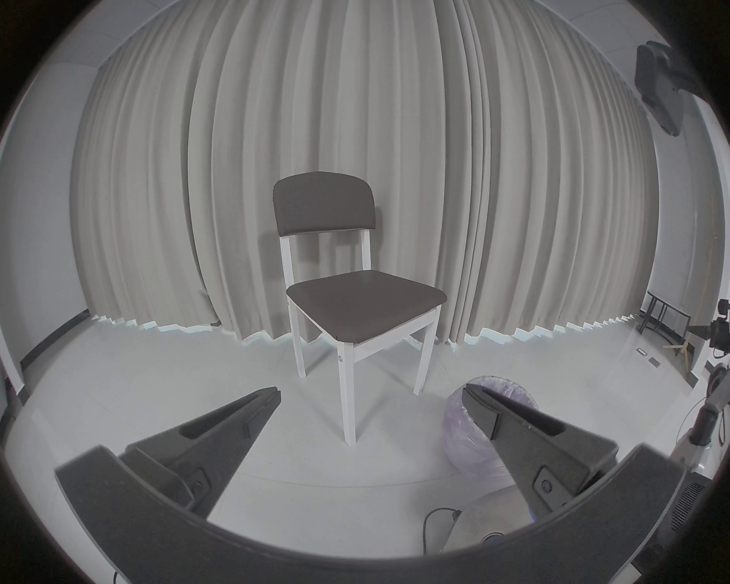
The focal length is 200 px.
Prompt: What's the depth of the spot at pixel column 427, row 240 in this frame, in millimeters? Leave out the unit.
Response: 855

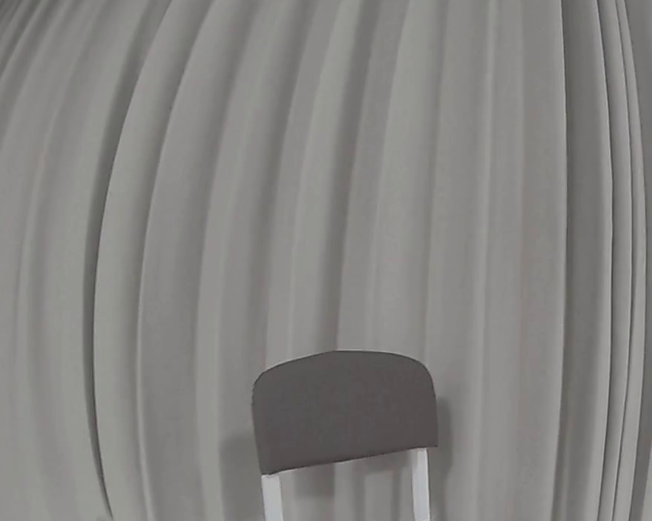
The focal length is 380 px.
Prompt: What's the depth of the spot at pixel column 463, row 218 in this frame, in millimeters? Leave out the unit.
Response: 915

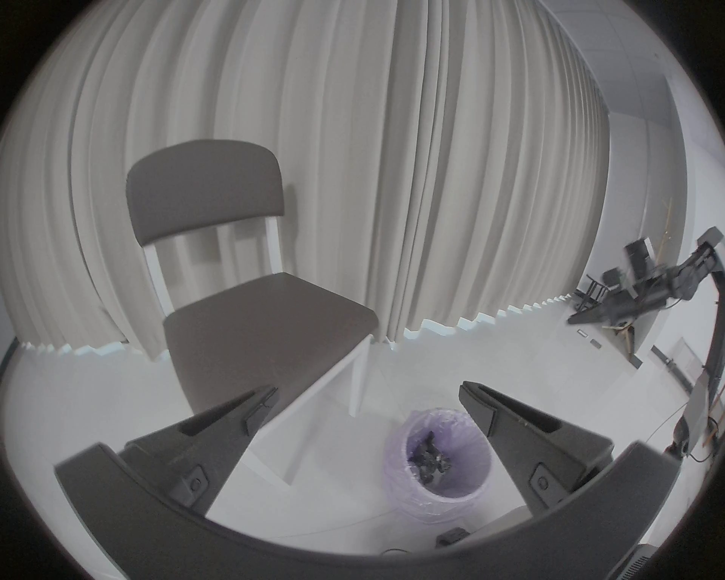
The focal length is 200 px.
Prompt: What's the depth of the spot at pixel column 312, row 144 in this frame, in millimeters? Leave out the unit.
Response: 492

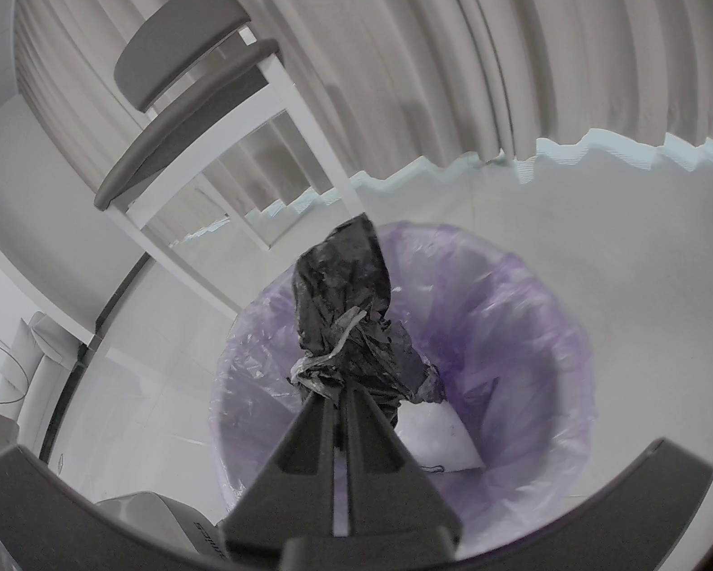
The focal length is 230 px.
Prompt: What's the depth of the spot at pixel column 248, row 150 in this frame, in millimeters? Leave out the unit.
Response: 707

